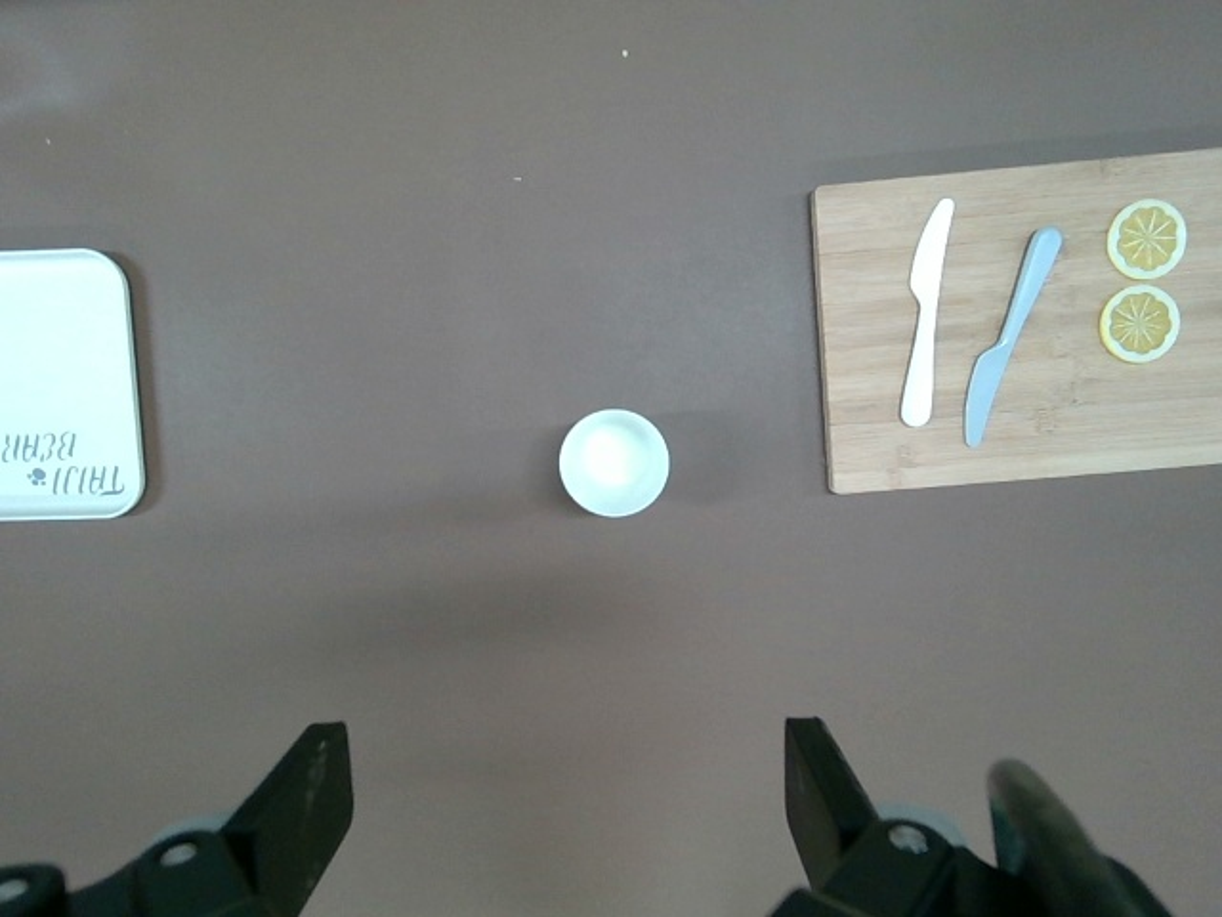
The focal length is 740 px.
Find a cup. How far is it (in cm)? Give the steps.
Position in the image: (613, 463)
Edge pixels: (558, 463), (669, 463)
Apparent span = 669 - 558 = 111 px
Real span: about 8.0 cm
Distance = focal length * real span / apparent span = 740 * 8.0 / 111 = 53.3 cm
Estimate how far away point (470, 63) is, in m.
0.58
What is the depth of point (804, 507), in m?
0.60
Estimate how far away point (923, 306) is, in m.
0.57
